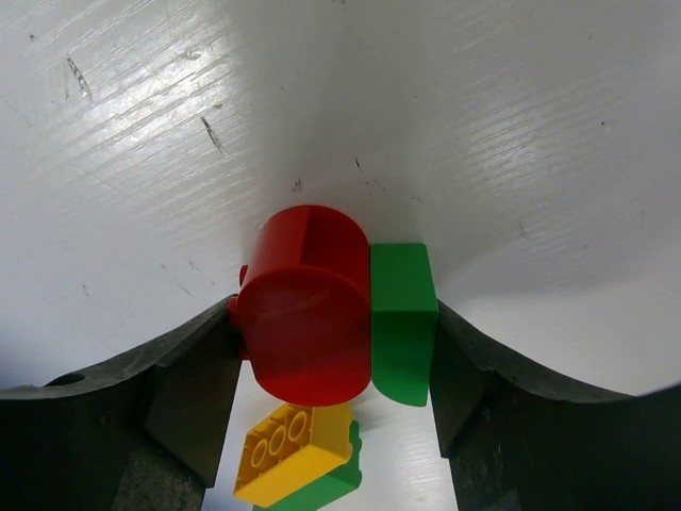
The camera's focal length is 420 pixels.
Which one is deeper in the image, the spot at pixel <553, 146> or the spot at pixel <188, 259>? Answer in JSON.
=> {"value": "spot at pixel <188, 259>"}
How much distance separates the camera from the spot at pixel <280, 129> in m? Answer in JSON.
=> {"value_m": 0.117}
Work out how far the spot at pixel <188, 31> is from the camera's viewpoint. Give it in m. Answer in JSON.
=> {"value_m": 0.102}
Given 0.08 m, is the spot at pixel <27, 82> nearer the camera than that? Answer in JSON.
=> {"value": false}
Guess how far the spot at pixel <199, 113> is from the lens. Give it in m. Answer in JSON.
=> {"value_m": 0.114}
